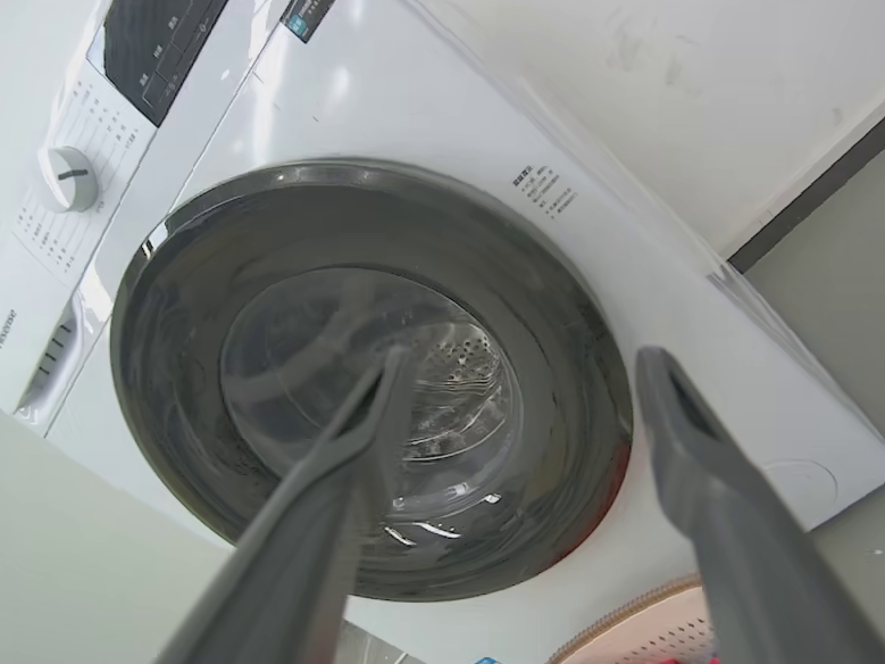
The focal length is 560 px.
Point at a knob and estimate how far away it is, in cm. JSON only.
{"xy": [68, 175], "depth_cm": 46.2}
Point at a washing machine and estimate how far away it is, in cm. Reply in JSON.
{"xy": [320, 198], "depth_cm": 41.6}
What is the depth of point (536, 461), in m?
0.54
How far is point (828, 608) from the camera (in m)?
0.06
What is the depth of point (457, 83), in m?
0.41
